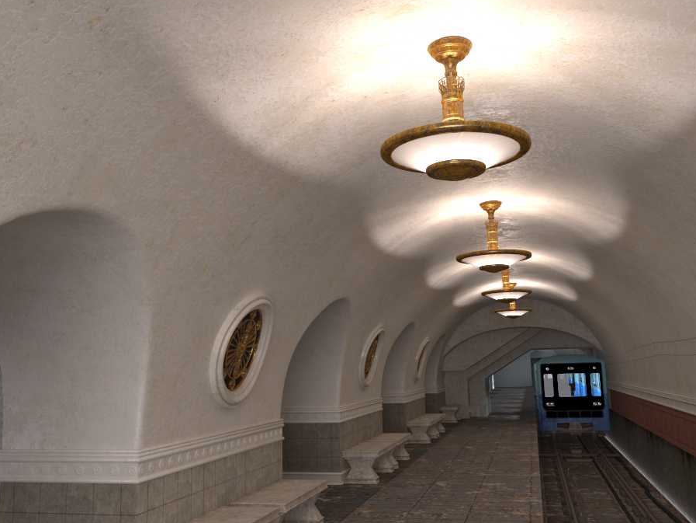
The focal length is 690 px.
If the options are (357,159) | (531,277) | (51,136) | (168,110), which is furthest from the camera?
(531,277)

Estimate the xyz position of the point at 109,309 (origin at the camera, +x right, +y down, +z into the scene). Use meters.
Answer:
(-1.90, 0.38, 5.52)

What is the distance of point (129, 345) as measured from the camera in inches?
221

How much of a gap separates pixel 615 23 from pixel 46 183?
3458 mm

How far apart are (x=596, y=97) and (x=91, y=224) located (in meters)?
3.83

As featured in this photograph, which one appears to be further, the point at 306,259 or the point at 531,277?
the point at 531,277

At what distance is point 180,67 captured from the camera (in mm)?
3972

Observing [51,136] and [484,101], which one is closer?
[51,136]

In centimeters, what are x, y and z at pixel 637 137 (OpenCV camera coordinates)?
(243, -104, 571)

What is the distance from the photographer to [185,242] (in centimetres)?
548

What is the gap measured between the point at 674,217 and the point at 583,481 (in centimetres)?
1242

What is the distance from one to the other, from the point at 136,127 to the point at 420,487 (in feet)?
26.8

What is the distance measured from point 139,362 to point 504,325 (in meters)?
18.8

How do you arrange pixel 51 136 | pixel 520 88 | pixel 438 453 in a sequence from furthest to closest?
pixel 438 453
pixel 520 88
pixel 51 136

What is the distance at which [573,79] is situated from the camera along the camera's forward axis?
505 cm

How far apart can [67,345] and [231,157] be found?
2.15 metres

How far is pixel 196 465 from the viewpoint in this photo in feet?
21.3

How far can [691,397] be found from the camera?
10929mm

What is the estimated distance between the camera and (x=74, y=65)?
137 inches

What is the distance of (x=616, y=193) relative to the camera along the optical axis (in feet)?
24.6

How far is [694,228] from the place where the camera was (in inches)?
270

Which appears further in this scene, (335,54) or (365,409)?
(365,409)

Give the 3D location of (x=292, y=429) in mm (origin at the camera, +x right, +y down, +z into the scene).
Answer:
(-911, 2780, 11493)
